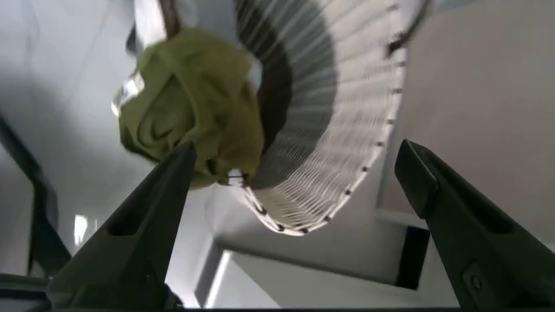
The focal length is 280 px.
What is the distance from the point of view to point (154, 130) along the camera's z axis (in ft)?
0.829

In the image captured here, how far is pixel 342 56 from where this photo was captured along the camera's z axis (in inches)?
19.59

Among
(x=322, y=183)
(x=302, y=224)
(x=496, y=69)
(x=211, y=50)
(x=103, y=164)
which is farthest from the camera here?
(x=496, y=69)

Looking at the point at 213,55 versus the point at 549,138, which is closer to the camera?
the point at 213,55

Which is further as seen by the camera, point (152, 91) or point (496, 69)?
point (496, 69)

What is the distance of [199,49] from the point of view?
0.217 meters

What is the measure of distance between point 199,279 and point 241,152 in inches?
23.03

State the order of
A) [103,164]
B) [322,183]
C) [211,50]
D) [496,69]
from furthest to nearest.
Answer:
[496,69], [103,164], [322,183], [211,50]

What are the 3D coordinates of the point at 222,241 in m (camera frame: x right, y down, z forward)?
(-0.145, 0.235, 0.765)

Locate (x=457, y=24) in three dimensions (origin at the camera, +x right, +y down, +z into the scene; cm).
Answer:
(64.4, -46.3, 97.7)

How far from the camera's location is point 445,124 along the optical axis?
2.998 feet

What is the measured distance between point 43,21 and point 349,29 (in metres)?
0.611

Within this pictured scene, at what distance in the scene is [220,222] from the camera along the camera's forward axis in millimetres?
764

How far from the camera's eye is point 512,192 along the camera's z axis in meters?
0.732

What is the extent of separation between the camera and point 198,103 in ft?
0.718

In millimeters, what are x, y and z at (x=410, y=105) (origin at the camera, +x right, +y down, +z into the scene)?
(502, -186, 1034)

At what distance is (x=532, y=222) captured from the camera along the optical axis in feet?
2.242

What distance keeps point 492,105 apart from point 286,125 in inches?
25.95

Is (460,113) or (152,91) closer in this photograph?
(152,91)

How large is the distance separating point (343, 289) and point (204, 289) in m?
0.421

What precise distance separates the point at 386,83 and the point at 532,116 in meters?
0.622

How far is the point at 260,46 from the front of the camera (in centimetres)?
68.9

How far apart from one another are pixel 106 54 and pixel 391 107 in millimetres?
610
